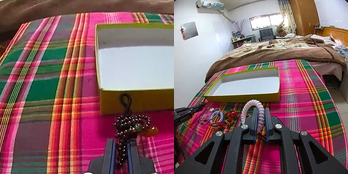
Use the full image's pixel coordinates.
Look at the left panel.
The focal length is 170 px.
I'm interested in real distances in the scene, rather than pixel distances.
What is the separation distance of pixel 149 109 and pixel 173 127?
30 mm

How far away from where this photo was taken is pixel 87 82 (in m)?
0.209

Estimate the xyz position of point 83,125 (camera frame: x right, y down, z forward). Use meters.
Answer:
(-0.004, 0.037, 0.164)

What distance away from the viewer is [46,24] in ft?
1.163

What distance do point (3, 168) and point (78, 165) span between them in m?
0.074

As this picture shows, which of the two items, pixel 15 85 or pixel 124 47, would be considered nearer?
pixel 15 85

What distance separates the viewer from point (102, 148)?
0.471ft

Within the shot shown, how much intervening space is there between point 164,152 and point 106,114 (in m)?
0.068

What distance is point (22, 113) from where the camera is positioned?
18.2 centimetres

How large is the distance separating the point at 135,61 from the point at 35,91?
0.454 feet

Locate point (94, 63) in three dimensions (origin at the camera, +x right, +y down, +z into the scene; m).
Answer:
(0.010, -0.032, 0.236)

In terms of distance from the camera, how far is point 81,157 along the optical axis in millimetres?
140

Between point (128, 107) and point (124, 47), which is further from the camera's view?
point (124, 47)

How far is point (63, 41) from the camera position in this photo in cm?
29.3

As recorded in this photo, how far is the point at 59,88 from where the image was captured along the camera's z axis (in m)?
0.206

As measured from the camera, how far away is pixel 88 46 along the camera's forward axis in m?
0.274

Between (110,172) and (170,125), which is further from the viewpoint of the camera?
(170,125)
